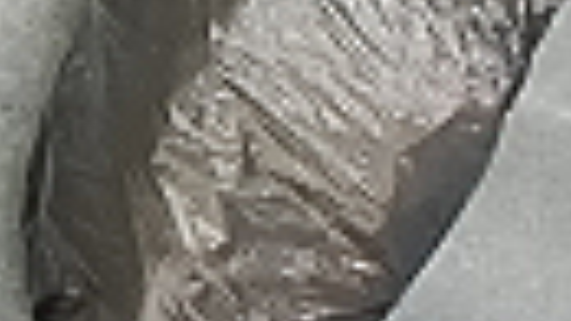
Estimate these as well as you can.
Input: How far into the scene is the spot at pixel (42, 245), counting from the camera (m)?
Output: 0.319 m or so.
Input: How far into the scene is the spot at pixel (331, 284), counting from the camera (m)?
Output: 0.306 m or so.
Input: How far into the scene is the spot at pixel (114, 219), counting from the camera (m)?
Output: 0.273 m or so.
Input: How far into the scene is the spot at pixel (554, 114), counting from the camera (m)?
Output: 0.828 m or so.
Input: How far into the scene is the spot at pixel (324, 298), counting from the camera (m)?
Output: 0.306 m or so.
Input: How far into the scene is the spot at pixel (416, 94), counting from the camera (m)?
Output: 0.281 m or so.
